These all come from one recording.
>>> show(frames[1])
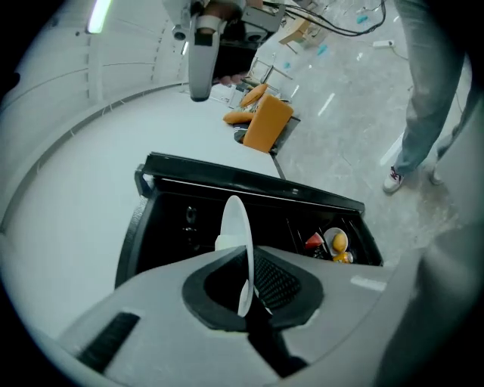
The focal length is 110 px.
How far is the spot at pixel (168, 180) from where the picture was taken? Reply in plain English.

From the lens, the spot at pixel (168, 180) is about 0.20 m away.

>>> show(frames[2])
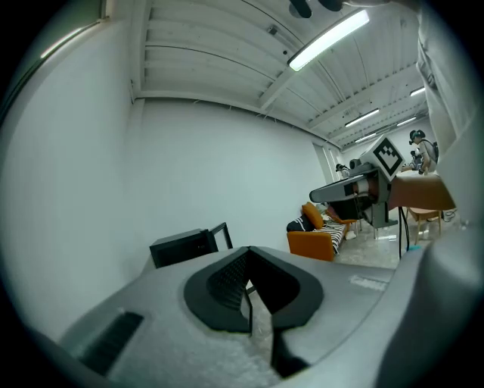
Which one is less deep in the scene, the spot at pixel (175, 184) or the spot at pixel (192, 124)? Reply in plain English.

In the comparison between the spot at pixel (175, 184) and the spot at pixel (192, 124), the closer to the camera is the spot at pixel (175, 184).

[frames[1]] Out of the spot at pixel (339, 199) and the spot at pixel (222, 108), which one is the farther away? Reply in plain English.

Between the spot at pixel (339, 199) and the spot at pixel (222, 108), the one lying at greater depth is the spot at pixel (222, 108).

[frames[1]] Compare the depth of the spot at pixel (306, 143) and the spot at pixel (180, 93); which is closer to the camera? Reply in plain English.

Of the spot at pixel (306, 143) and the spot at pixel (180, 93), the camera is closer to the spot at pixel (306, 143).

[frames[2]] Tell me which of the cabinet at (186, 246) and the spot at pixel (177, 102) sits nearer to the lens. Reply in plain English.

Comparing the cabinet at (186, 246) and the spot at pixel (177, 102), the smaller distance from the camera belongs to the cabinet at (186, 246).

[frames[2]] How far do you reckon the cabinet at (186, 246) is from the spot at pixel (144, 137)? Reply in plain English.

The distance of the cabinet at (186, 246) from the spot at pixel (144, 137) is about 1.22 m.

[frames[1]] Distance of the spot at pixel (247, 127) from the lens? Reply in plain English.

The camera's distance to the spot at pixel (247, 127) comes out to 1.58 m.

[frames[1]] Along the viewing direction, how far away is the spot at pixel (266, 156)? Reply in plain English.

The depth at the spot at pixel (266, 156) is 1.51 m.

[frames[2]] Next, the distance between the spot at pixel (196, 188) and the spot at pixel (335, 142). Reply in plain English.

Straight-line distance, the spot at pixel (196, 188) to the spot at pixel (335, 142): 6.06 m.

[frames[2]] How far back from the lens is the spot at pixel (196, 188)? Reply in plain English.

Looking through the camera, the spot at pixel (196, 188) is about 1.14 m away.

